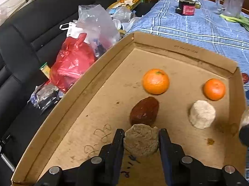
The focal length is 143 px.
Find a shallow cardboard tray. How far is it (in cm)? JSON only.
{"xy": [73, 125], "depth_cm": 16.6}
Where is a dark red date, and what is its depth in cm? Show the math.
Position in the image: (144, 112)
Edge pixels: (131, 110), (158, 111)
Size in pixels = sqrt((158 - 131)^2 + (111 - 110)^2) = 27 px
Physical size: about 3.1 cm
Depth = focal length * physical size / size in pixels = 143 * 3.1 / 27 = 16.4 cm
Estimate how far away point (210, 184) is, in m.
0.06
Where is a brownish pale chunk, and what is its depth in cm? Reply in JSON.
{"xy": [141, 142], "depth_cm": 10.3}
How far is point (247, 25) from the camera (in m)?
0.38
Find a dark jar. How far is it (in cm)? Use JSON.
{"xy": [187, 6], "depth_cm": 38.1}
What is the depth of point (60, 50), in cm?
51.2
